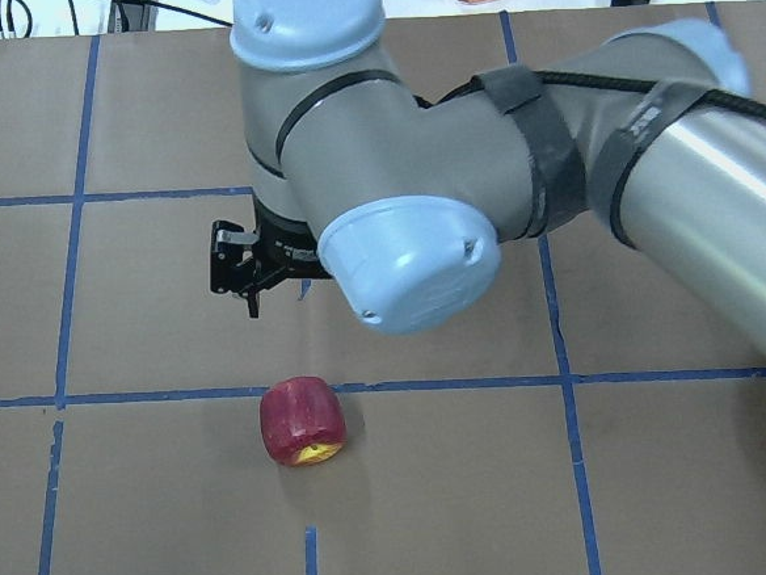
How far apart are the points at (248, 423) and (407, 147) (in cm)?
47.2
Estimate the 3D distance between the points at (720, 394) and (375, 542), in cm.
35.7
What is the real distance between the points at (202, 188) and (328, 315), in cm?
21.0
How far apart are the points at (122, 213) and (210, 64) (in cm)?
22.1
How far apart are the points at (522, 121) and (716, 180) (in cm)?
9.4
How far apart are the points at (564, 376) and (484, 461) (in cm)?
11.9
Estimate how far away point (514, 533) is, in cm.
81.6
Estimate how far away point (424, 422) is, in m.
0.86
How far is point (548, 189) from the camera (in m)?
0.44
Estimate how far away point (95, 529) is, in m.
0.84
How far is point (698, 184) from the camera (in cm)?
37.9
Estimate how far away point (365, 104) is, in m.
0.44
